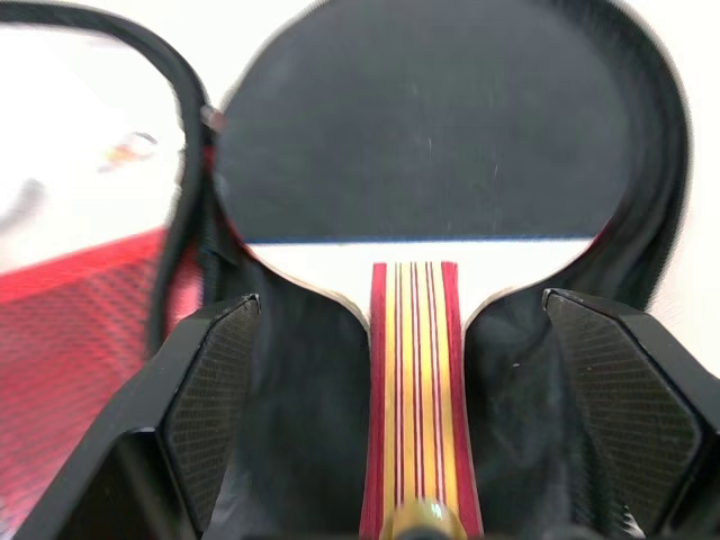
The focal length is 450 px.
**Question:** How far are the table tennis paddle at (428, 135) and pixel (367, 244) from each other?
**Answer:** approximately 5 centimetres

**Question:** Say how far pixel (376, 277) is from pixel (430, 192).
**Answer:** approximately 4 centimetres

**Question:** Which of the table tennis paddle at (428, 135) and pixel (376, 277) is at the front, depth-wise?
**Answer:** pixel (376, 277)

